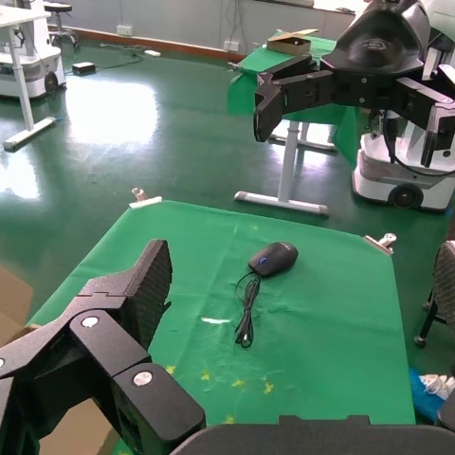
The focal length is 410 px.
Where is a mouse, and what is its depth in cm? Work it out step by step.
Position in the image: (272, 261)
Edges: (252, 269), (295, 248)
Apparent size = √((295 − 252)² + (269 − 248)²) = 48 px
True size ≈ 9.4 cm
Depth = focal length × true size / apparent size = 410 × 9.4 / 48 = 80.3 cm
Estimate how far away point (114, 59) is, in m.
4.35
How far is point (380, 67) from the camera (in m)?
0.29
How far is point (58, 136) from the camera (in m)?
2.67
